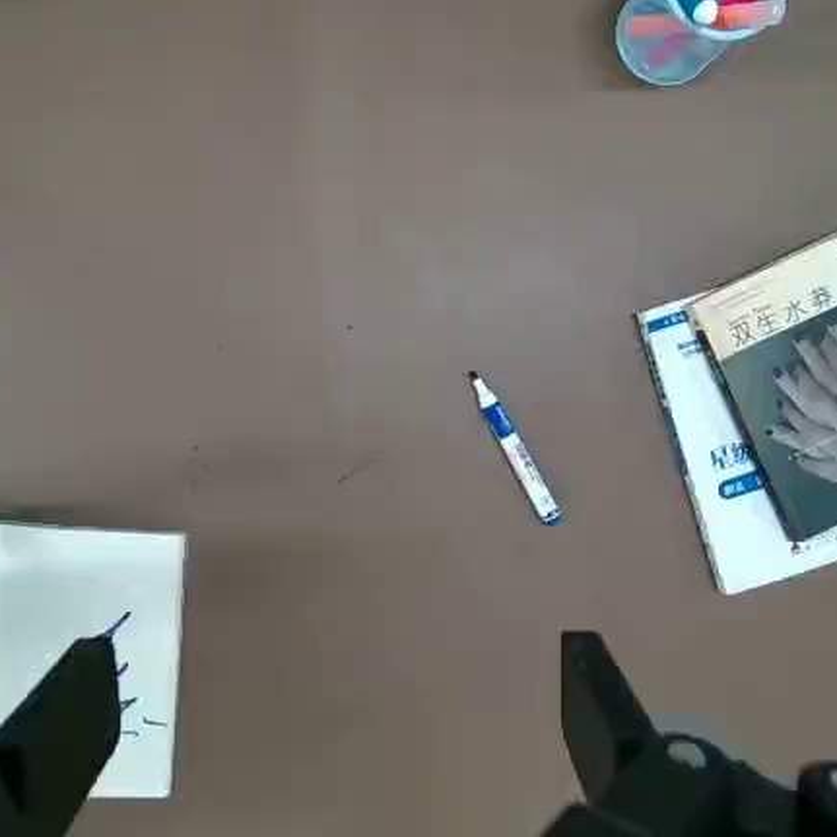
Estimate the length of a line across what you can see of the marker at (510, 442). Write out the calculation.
Actual span ≈ 13.8 cm
Edge pixels: (471, 371), (554, 523)
Apparent span = sqrt((554 - 471)^2 + (523 - 371)^2) = 173 px
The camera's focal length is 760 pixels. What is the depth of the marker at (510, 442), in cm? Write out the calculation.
Distance from the camera = focal length * actual span / apparent span = 760 * 13.8 / 173 = 60.6 cm
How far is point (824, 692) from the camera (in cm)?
61.3
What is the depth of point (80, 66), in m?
0.598
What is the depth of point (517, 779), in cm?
60.8
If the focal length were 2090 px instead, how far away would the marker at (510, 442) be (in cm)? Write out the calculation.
Distance from the camera = focal length * actual span / apparent span = 2090 * 13.8 / 173 = 166.7 cm
